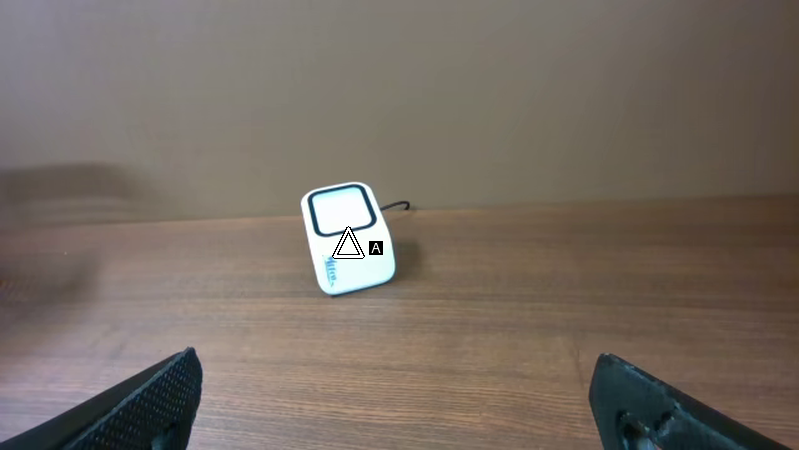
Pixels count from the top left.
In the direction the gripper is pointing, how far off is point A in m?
About 0.322 m.
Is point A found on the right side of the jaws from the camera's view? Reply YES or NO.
NO.
